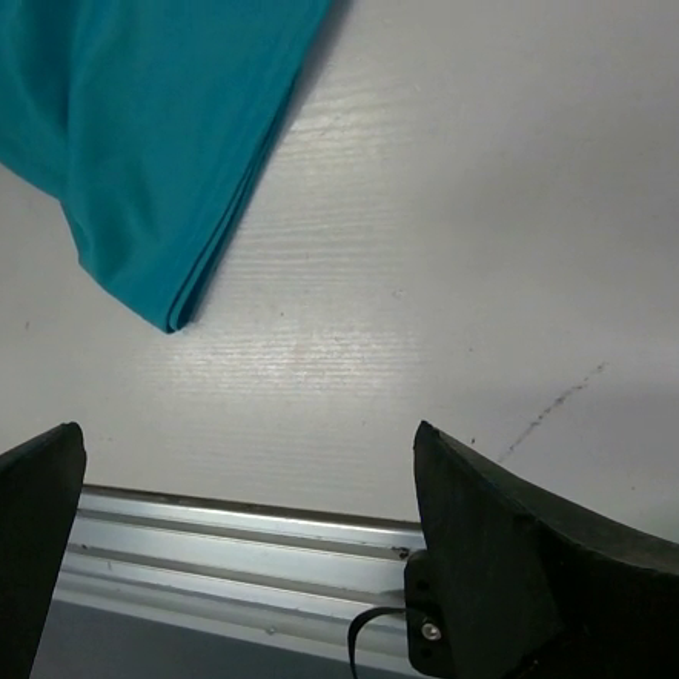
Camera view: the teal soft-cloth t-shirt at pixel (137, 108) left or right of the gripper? left
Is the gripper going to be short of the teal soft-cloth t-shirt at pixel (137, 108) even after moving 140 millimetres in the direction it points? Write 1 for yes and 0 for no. 1
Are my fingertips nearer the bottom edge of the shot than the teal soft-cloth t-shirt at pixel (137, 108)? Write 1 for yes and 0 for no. 1
